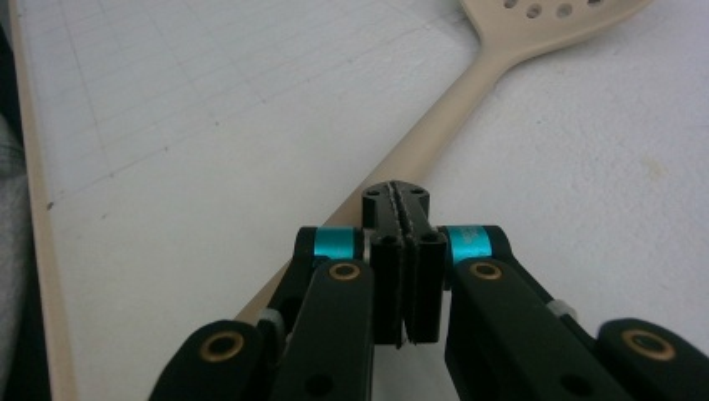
Not the pixel distance, the real one: how far is point (x=647, y=246) from point (x=408, y=279) in meters?
Answer: 0.088 m.
Given point (x=594, y=112) and point (x=348, y=214), return the one farther from the camera.
Answer: Point (x=594, y=112).
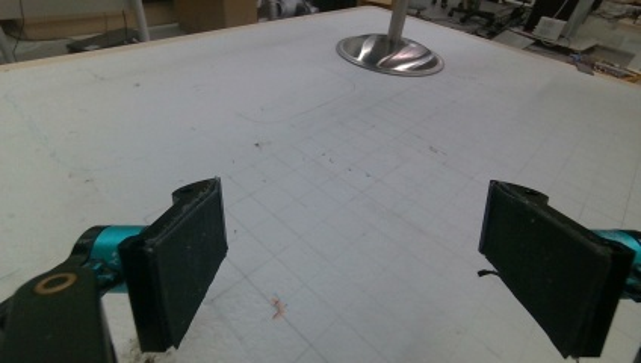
Not the pixel distance, the real one: how far is point (x=230, y=244) from point (x=405, y=162) in meters?
Answer: 0.148 m.
Given point (x=153, y=24) and point (x=156, y=185), return the one farther from the camera.
Answer: Point (x=153, y=24).
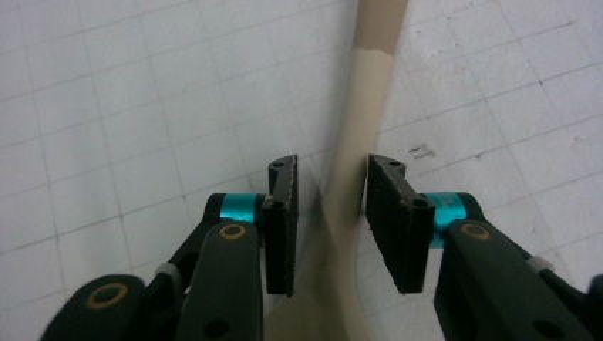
Not the pixel distance, the real one: how far is point (x=360, y=307) from point (x=60, y=303) in meters?
Answer: 0.102 m.
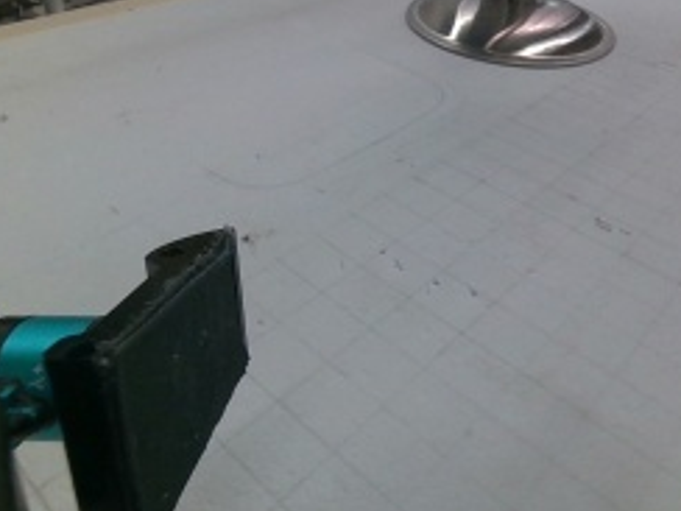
Not the pixel distance, the real one: how far is point (x=548, y=316) from point (x=559, y=423) in meters?
Answer: 0.043 m.
